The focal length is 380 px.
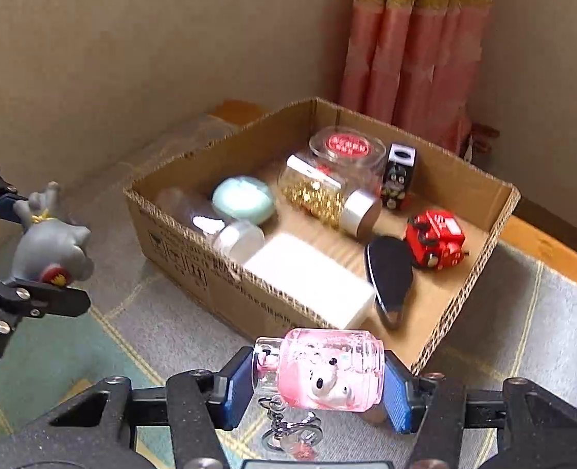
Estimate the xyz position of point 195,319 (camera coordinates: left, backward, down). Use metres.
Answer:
(0.075, -0.294, 0.067)

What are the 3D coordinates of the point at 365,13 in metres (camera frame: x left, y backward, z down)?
(-0.133, -0.611, -0.409)

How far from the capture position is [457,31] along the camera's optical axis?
2.587ft

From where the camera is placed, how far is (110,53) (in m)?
0.370

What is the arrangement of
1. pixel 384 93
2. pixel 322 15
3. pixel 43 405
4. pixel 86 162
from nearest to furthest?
pixel 43 405
pixel 86 162
pixel 322 15
pixel 384 93

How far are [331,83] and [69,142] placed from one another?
0.579 meters

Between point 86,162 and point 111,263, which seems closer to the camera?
point 111,263

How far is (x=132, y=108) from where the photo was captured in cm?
43.6

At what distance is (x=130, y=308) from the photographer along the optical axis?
0.300 m

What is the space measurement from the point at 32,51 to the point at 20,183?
0.471 feet

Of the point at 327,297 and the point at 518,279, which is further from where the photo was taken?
the point at 518,279

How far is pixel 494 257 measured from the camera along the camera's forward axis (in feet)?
1.156

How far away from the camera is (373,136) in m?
0.399

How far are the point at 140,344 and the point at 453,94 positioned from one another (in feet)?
3.177

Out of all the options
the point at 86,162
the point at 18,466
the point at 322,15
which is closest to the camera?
the point at 18,466

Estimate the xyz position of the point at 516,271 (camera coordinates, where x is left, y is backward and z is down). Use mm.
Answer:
(-231, -341, 34)

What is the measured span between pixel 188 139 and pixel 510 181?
1.226 metres

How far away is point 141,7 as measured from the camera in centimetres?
36.8

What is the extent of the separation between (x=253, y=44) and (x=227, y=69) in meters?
0.064

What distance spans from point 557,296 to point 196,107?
0.520 m

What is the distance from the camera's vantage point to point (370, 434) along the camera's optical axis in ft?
0.757

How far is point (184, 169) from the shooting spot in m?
0.328

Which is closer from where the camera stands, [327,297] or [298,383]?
[298,383]
